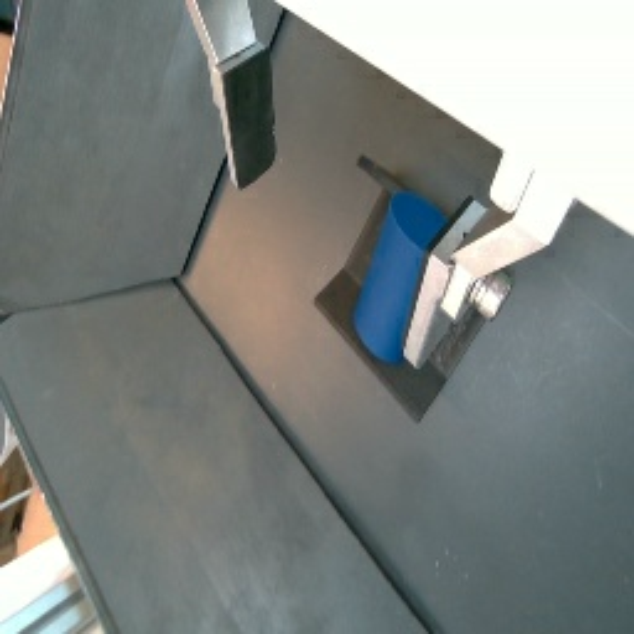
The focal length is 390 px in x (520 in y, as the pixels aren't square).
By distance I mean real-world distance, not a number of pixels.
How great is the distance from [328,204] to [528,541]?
0.911ft

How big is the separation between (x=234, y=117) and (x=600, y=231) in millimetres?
268

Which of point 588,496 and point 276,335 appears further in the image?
point 276,335

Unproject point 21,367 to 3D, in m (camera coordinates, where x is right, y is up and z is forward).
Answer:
(-0.331, -0.044, 0.438)

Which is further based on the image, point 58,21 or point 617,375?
point 58,21

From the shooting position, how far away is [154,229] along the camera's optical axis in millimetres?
448

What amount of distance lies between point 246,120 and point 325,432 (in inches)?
11.34

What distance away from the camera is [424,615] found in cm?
35.5

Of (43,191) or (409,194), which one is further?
(43,191)

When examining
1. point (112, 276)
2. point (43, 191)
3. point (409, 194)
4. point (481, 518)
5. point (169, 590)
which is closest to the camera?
point (409, 194)

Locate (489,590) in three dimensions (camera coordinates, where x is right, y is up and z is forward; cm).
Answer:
(15.2, -17.5, 32.5)

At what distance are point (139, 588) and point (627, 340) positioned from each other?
42.9 cm

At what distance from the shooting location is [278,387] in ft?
1.38

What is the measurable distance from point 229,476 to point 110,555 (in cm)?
12.2

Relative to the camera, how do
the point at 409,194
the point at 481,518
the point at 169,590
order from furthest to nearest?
the point at 169,590 > the point at 481,518 > the point at 409,194

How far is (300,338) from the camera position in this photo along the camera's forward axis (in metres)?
0.40

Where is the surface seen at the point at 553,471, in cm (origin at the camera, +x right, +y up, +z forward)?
(18.8, -9.0, 29.6)

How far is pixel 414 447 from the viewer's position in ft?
1.15

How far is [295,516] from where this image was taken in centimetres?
38.0

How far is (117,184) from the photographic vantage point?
1.390ft

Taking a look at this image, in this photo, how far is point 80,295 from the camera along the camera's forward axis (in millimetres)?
472

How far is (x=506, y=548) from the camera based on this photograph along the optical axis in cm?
31.6

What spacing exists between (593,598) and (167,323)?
0.45m
